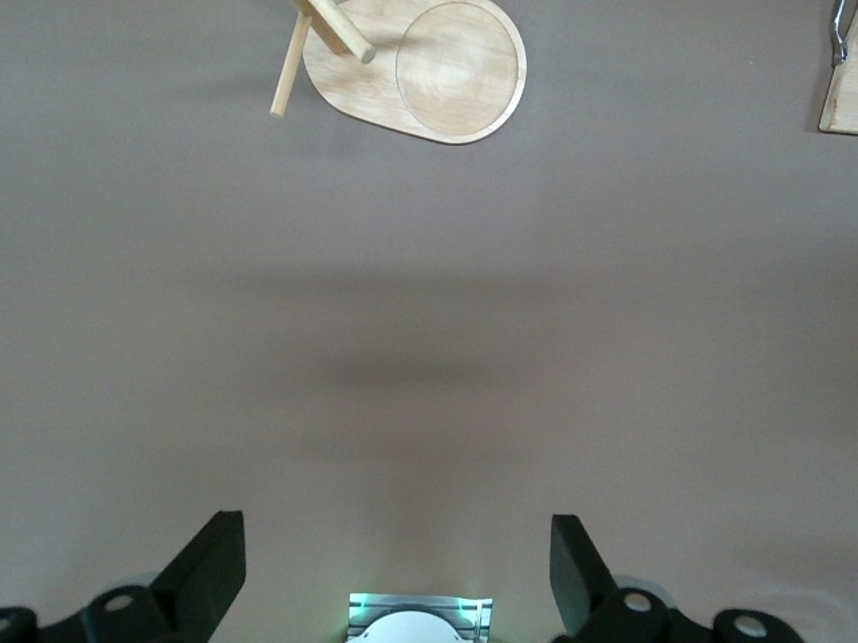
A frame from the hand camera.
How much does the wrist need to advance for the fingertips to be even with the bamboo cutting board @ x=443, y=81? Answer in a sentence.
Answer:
Along the tool axis, the bamboo cutting board @ x=443, y=81 sits beyond the tool tip by 35.9 cm.
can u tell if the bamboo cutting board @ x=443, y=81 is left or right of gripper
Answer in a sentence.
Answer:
With the gripper as reference, the bamboo cutting board @ x=443, y=81 sits to the right.
